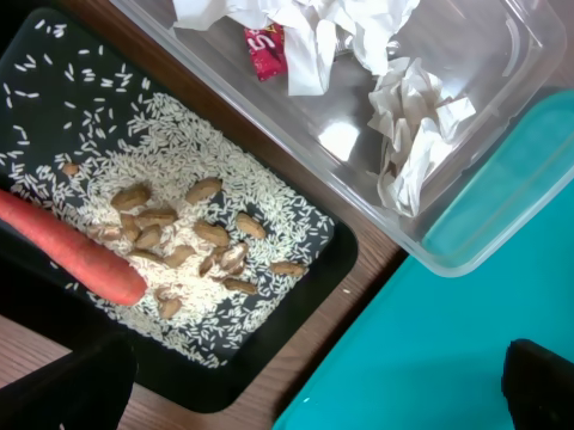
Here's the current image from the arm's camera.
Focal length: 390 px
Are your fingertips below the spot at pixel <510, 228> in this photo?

yep

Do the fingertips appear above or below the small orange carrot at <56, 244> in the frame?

below

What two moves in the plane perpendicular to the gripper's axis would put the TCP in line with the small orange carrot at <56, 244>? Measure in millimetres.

179 millimetres left / 61 millimetres down

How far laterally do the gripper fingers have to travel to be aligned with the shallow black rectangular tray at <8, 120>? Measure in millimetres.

204 millimetres left

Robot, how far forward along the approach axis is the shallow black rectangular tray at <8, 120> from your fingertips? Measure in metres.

roughly 0.182 metres

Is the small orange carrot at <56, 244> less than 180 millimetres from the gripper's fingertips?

nope

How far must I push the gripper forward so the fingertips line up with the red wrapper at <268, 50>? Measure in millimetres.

roughly 175 millimetres

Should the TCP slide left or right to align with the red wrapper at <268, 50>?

left

